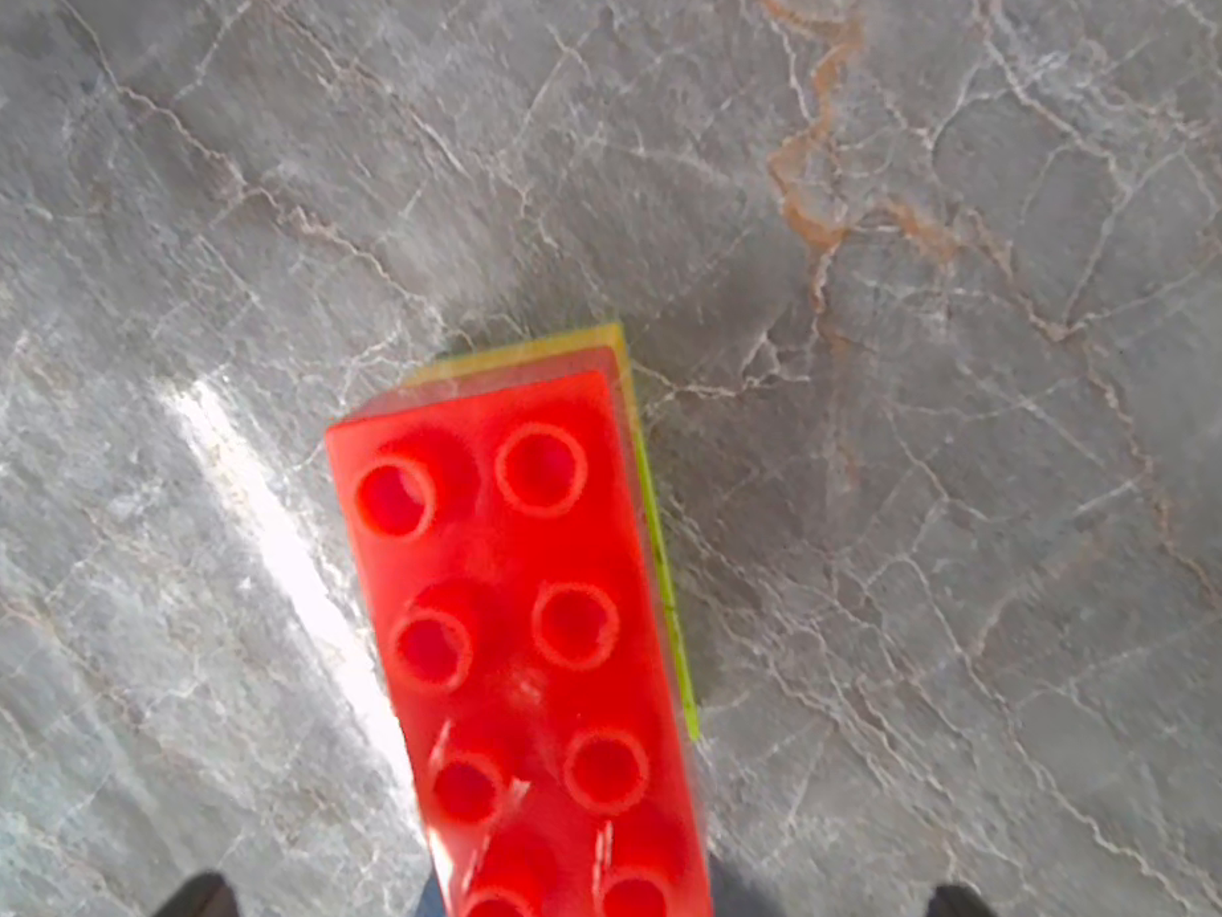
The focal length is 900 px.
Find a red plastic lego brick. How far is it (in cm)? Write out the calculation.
Location: (488, 465)
Opposite edges: (388, 687), (663, 639)
Size in the image = sqrt((663 - 388)^2 + (687 - 639)^2) = 279 px
True size: about 3.1 cm
Distance = focal length * true size / size in the image = 900 * 3.1 / 279 = 10.0 cm
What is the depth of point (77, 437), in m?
0.150
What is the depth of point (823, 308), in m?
0.137
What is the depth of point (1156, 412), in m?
0.136
